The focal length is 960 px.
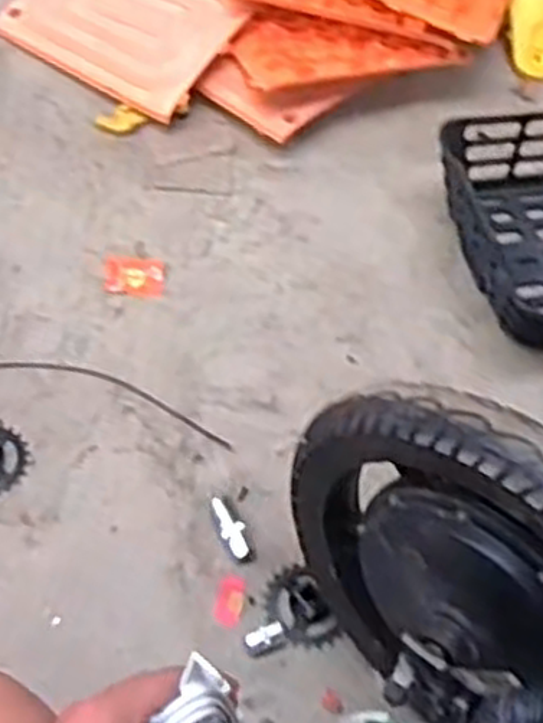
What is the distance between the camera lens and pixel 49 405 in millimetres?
1064

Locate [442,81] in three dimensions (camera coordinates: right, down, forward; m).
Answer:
(0.257, -0.425, 1.481)

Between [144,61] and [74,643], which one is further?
[144,61]

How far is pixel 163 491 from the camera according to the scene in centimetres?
103.2

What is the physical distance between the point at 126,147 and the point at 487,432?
79.6 centimetres

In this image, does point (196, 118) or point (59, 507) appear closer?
point (59, 507)

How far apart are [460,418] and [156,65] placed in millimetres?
844

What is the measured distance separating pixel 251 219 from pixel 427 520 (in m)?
0.621

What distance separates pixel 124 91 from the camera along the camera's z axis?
1.323 meters

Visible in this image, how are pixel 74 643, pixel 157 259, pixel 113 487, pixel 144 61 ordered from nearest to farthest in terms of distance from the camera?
pixel 74 643
pixel 113 487
pixel 157 259
pixel 144 61

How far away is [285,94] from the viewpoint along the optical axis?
132.0cm

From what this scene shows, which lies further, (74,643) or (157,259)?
(157,259)

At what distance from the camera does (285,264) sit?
123.5cm

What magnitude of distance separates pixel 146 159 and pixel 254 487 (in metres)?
0.496

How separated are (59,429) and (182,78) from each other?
0.551m

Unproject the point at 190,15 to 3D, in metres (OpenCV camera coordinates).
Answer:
(-0.117, -0.500, 1.376)

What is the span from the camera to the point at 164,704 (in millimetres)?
455

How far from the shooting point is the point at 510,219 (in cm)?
132.7

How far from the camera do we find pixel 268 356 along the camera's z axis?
1.153 metres

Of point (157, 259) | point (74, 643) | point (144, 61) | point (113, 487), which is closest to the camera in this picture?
point (74, 643)

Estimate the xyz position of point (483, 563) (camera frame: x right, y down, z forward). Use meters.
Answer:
(0.155, 0.149, 0.730)

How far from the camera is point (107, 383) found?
108.9 cm

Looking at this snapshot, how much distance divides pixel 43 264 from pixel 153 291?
14.1cm
